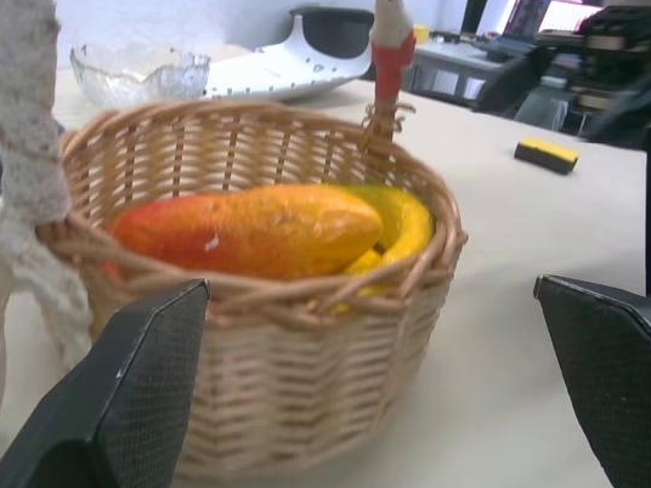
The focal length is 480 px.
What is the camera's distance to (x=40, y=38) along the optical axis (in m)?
0.13

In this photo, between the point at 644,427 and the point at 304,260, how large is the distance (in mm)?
144

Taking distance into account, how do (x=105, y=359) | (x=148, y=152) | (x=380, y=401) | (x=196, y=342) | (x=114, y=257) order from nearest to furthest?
(x=105, y=359) < (x=196, y=342) < (x=114, y=257) < (x=380, y=401) < (x=148, y=152)

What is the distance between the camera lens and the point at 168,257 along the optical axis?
0.20 m

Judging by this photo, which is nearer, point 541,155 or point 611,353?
point 611,353

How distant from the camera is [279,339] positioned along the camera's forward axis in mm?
161

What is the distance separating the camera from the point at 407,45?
242mm

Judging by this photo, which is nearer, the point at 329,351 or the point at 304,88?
the point at 329,351

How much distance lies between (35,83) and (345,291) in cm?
11.0

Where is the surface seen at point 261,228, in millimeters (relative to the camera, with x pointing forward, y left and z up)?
(200, 27, 6)

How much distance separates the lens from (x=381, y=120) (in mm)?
272

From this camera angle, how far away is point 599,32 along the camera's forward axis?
0.26m

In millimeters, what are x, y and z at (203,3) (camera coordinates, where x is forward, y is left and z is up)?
(861, 218, 432)

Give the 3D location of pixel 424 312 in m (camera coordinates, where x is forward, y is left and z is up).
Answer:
(0.200, -0.041, -0.029)

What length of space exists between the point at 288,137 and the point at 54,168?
0.595 ft

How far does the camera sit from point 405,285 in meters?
0.17

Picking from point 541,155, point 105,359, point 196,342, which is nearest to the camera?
point 105,359

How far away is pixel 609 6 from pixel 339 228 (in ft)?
0.66

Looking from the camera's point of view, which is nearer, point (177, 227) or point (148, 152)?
point (177, 227)

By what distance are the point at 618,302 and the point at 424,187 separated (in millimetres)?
181

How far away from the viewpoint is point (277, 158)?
1.048 ft

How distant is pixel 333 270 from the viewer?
20.5 centimetres

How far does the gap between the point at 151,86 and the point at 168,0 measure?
357 mm
